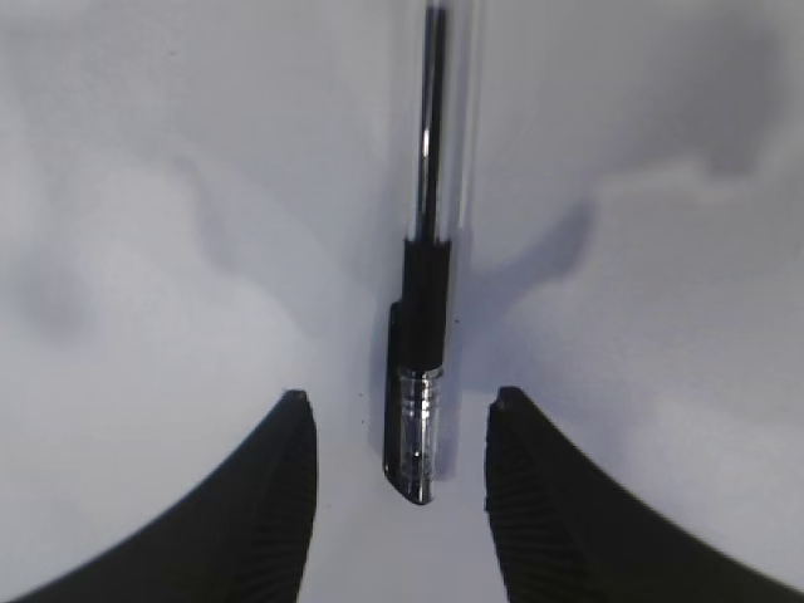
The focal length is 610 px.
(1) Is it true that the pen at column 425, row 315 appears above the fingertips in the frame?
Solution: yes
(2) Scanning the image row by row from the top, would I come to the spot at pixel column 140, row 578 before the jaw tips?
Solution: no
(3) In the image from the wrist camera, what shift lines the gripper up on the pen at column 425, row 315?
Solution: 6 mm right and 9 mm up
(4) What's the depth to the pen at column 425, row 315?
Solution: 137 mm
